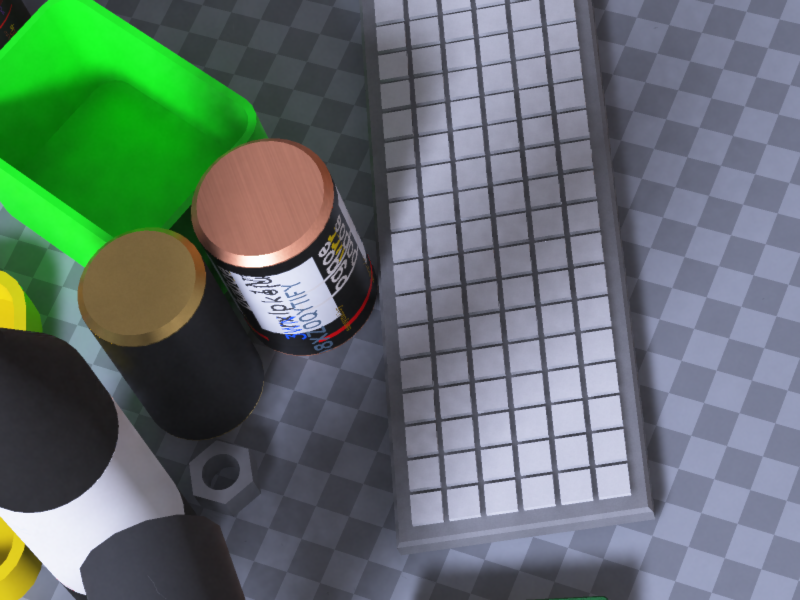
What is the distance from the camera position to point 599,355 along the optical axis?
132.9 centimetres

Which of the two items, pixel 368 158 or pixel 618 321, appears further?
pixel 368 158

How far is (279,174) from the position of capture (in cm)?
130.8

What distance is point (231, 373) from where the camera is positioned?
4.372 ft

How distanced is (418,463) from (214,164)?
0.184 metres

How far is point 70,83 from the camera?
1467 millimetres

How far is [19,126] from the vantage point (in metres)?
1.451

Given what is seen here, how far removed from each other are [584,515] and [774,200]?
20.5cm

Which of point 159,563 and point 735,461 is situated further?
point 735,461

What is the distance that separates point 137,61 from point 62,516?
32.1 cm

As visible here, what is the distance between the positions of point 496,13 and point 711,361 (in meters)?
0.241

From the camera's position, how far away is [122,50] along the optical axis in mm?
1436

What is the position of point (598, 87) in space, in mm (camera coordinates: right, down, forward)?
(107, -115, 1406)

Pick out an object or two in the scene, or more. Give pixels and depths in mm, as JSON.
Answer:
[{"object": "bin", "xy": [107, 129], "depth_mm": 1474}, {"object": "can", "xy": [171, 333], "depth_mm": 1269}]

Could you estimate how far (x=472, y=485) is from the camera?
131.4cm

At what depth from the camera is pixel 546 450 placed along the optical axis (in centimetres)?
131.1

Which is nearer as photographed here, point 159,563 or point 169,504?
point 159,563

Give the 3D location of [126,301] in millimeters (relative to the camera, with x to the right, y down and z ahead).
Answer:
(-134, 1, 1279)
